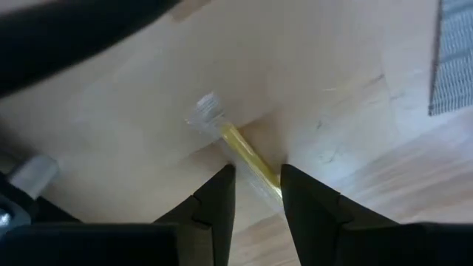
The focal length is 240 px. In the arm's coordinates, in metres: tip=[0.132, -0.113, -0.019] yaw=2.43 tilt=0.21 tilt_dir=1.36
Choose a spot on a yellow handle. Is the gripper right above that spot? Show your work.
Yellow handle: pixel (243, 151)
Where the gripper would land: (259, 173)
Offset right in the picture ≈ -0.007 m
Offset up in the picture ≈ 0.013 m
Picture right, in the arm's axes = (cos(yaw), sin(yaw)) = (cos(2.43), sin(2.43)) = (-0.757, 0.653)
Picture up, in the arm's axes = (-sin(yaw), cos(yaw)) = (-0.653, -0.757)
Move = offset right × picture right + offset up × picture up = -0.007 × (-0.757, 0.653) + 0.013 × (-0.653, -0.757) = (-0.003, -0.014) m
Target = tip + move = (0.132, -0.113) + (-0.003, -0.014) = (0.129, -0.127) m
Length of the move = √((-0.003)² + (-0.014)²) = 0.014 m
Lined up (within 0.02 m)? 0.014 < 0.02, so yes
